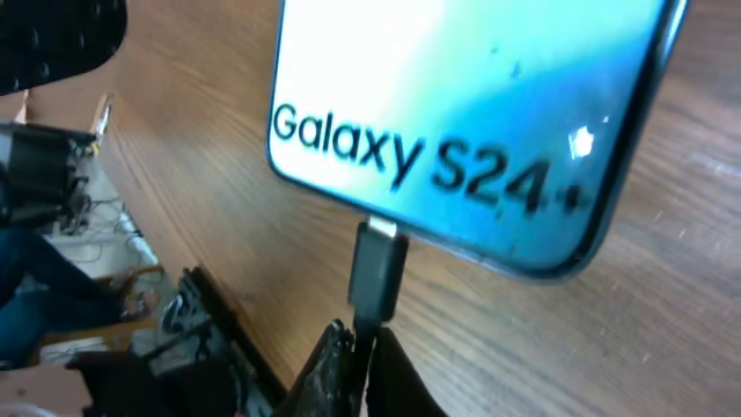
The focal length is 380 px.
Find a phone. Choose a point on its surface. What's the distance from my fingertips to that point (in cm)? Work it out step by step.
Where the fingertips would meet: pixel (366, 345), depth ~ 9.5 cm
Phone: pixel (459, 108), depth ~ 6.0 cm
Forward = object depth - fingertip depth = 6.0 - 9.5 = -3.5 cm
Right of the fingertips ~ 1.5 cm
Down from the fingertips ~ -5.1 cm
Straight-line distance = sqrt(forward**2 + right**2 + down**2) = sqrt((-3.5)**2 + 1.5**2 + (-5.1)**2) = 6.4 cm
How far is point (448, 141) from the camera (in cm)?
6.2
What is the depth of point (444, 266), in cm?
27.0
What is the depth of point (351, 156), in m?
0.074
